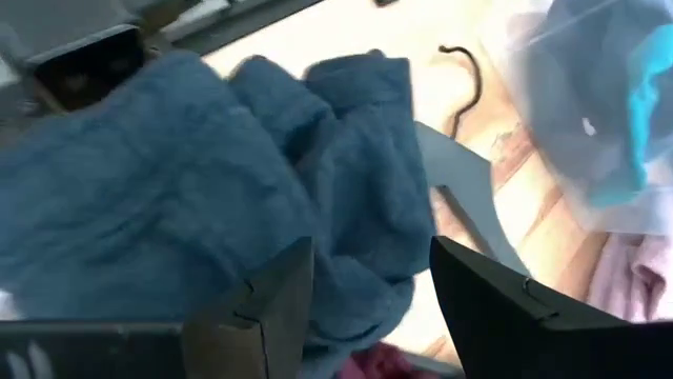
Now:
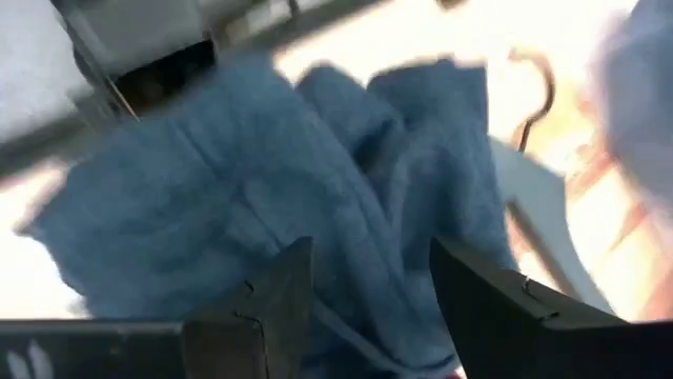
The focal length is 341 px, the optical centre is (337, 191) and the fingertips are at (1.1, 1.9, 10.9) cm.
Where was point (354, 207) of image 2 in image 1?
[285, 198]
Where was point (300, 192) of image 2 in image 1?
[231, 184]
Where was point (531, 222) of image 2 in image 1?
[460, 205]
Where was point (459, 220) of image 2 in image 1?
[385, 206]
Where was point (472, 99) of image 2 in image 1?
[397, 89]
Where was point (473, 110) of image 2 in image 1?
[398, 99]
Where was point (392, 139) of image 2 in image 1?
[323, 130]
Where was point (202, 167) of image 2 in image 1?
[132, 161]
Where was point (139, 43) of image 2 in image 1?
[60, 37]
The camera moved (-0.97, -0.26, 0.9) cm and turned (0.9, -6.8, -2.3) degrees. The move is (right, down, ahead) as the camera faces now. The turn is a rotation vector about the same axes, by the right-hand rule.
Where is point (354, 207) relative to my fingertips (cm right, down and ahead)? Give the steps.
In image 1: (285, 198)
Lens distortion: small
With the camera's turn undone = (285, 198) rotated by (-0.9, 6.8, 2.3) degrees = (325, 202)
Parallax in x = 325 − 354 = -29 px
Pixels from centre = 325 − 337 = -12 px
Depth = (focal length × move right − pixels from centre × move ahead) / parallax = (341 × (-0.97) − (-12) × 0.9) / (-29) = (-330.77 − (-10.8)) / (-29) = -319.97 / (-29) = 11.0 cm
Right of the camera = (x − centre x) × depth / focal length = (354 − 337) × 11.0 / 341 = 0.5 cm
Down from the camera = (y − centre y) × depth / focal length = (207 − 191) × 11.0 / 341 = 0.5 cm
Offset = (right, down, depth) − fingertips = (0.5, 0.5, 11.0) − (1.1, 1.9, 10.9) = (-0.6, -1.4, 0.1) cm
Between the fingers? maybe
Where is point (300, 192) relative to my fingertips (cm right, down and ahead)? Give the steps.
In image 1: (231, 184)
Lens distortion: small
With the camera's turn undone = (231, 184) rotated by (-0.9, 6.8, 2.3) degrees = (274, 186)
Parallax in x = 274 − 300 = -26 px
Pixels from centre = 274 − 337 = -63 px
Depth = (focal length × move right − pixels from centre × move ahead) / parallax = (341 × (-0.97) − (-63) × 0.9) / (-26) = (-330.77 − (-56.7)) / (-26) = -274.07 / (-26) = 10.5 cm
Right of the camera = (x − centre x) × depth / focal length = (300 − 337) × 10.5 / 341 = -1.1 cm
Down from the camera = (y − centre y) × depth / focal length = (192 − 191) × 10.5 / 341 = 0.0 cm
Offset = (right, down, depth) − fingertips = (-1.1, 0.0, 10.5) − (1.1, 1.9, 10.9) = (-2.2, -1.9, -0.4) cm
Between the fingers? no
